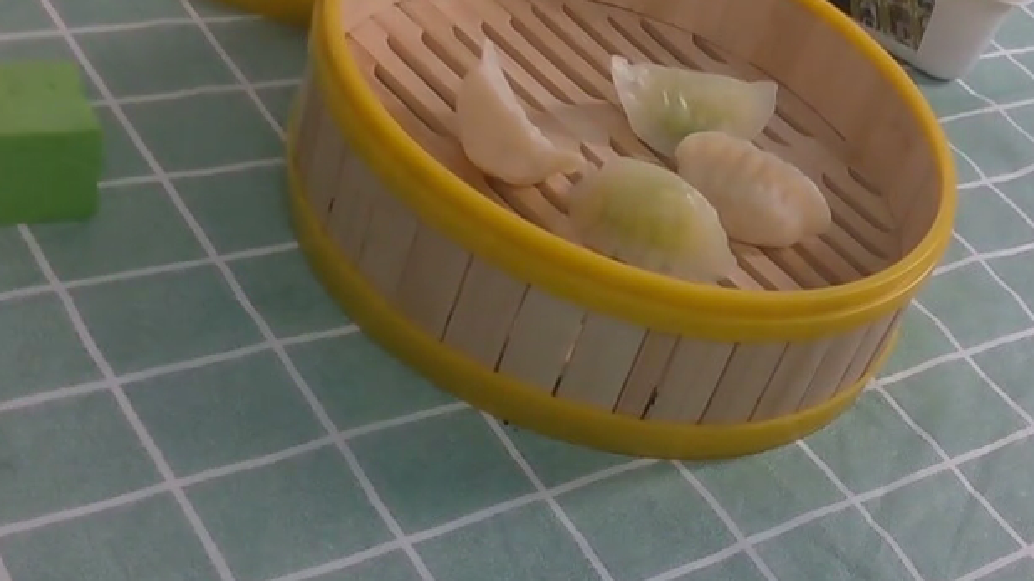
Is the pale dumpling at (761, 193) small enough across to fit a 1.5 centimeters opening? -> No
From the camera, how far is the pale dumpling at (761, 193) (centimeters)? -> 50.8 centimeters
length the pale dumpling at (761, 193) please
Give it in centimeters. -> 4.8 centimeters
